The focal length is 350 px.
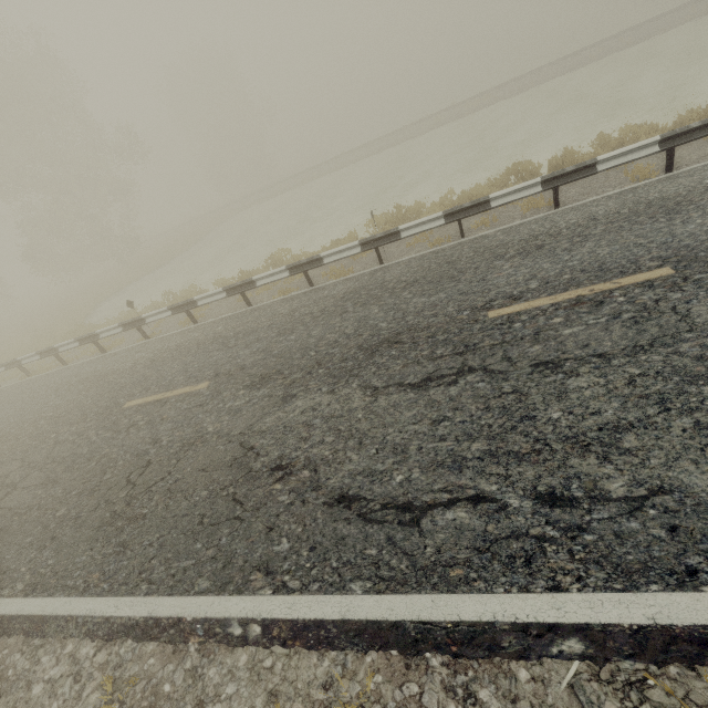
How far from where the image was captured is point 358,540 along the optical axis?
129 inches

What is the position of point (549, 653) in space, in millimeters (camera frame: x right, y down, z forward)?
(1279, 1960, 2318)

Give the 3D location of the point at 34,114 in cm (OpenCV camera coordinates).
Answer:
(-2081, -1561, 2308)

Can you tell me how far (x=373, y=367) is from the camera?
5219mm

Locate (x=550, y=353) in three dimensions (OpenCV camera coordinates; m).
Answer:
(2.29, -0.01, 4.13)

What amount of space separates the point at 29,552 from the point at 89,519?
907 mm

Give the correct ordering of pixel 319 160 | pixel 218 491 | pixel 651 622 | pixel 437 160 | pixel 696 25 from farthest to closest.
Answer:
pixel 319 160 > pixel 696 25 > pixel 437 160 > pixel 218 491 > pixel 651 622

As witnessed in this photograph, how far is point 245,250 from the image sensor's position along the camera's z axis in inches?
829

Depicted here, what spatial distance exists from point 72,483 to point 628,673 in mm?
7335

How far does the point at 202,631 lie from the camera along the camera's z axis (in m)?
3.25

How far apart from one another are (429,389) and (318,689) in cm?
297

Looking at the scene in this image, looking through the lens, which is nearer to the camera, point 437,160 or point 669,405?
point 669,405

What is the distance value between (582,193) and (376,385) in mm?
7182

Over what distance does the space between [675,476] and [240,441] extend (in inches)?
185

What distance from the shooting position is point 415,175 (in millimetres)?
20297

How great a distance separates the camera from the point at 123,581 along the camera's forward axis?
3957 mm

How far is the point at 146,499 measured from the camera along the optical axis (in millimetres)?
4852

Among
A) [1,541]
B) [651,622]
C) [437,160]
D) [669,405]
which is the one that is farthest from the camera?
[437,160]

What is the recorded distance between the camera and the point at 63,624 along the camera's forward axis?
12.7ft

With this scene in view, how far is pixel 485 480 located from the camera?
3260 millimetres

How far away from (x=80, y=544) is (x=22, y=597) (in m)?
0.74

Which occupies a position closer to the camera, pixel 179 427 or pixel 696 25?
pixel 179 427

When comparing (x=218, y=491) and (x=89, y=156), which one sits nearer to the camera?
(x=218, y=491)
